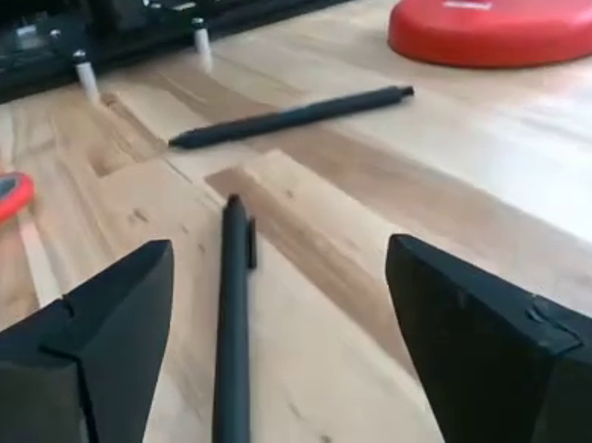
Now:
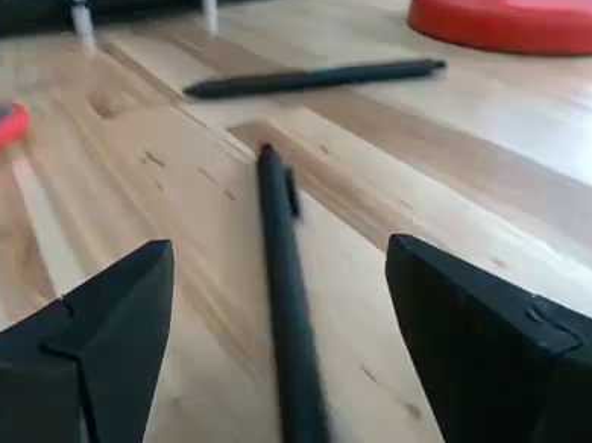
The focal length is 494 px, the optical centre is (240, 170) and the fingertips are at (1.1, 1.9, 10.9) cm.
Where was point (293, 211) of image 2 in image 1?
[249, 262]
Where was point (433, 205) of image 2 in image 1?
[376, 243]
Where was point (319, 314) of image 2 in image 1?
[261, 358]
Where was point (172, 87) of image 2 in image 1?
[161, 138]
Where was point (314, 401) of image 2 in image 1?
[240, 438]
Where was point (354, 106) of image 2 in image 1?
[323, 145]
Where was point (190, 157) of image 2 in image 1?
[171, 211]
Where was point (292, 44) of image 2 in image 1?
[277, 79]
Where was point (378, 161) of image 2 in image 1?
[335, 202]
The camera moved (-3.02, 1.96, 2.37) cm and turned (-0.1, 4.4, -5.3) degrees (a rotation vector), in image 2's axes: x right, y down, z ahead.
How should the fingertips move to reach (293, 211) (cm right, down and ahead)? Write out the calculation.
Same point in image 1: (249, 262)
Lens distortion: small
With the camera's turn undone = (249, 262) rotated by (0.1, -4.4, 5.3) degrees = (203, 260)
Disparity in x = 203 - 293 = -90 px
Pixels from centre = 203 - 240 = -37 px
Depth = (focal length * move right - pixels from centre * move ahead) / disparity = (494 * (-3.02) - (-37) * 2.37) / (-90) = (-1491.88 - (-87.69)) / (-90) = -1404.19 / (-90) = 15.6 cm
Right of the camera = (x - centre x) * depth / focal length = (293 - 240) * 15.6 / 494 = 1.7 cm
Down from the camera = (y - centre y) * depth / focal length = (211 - 170) * 15.6 / 494 = 1.3 cm
From the fingertips = (right, down, depth) - fingertips = (1.7, 1.3, 15.6) - (1.1, 1.9, 10.9) = (0.6, -0.6, 4.7) cm
Between the fingers? no
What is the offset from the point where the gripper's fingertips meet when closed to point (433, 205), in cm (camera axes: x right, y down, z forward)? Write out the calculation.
Same point in image 1: (376, 243)
Lens distortion: small
With the camera's turn undone = (376, 243) rotated by (0.1, -4.4, 5.3) degrees = (329, 251)
Disparity in x = 329 - 433 = -104 px
Pixels from centre = 329 - 240 = 89 px
Depth = (focal length * move right - pixels from centre * move ahead) / disparity = (494 * (-3.02) - 89 * 2.37) / (-104) = (-1491.88 - 210.93) / (-104) = -1702.81 / (-104) = 16.4 cm
Right of the camera = (x - centre x) * depth / focal length = (433 - 240) * 16.4 / 494 = 6.4 cm
Down from the camera = (y - centre y) * depth / focal length = (205 - 170) * 16.4 / 494 = 1.2 cm
From the fingertips = (right, down, depth) - fingertips = (6.4, 1.2, 16.4) - (1.1, 1.9, 10.9) = (5.3, -0.7, 5.5) cm
Between the fingers? no
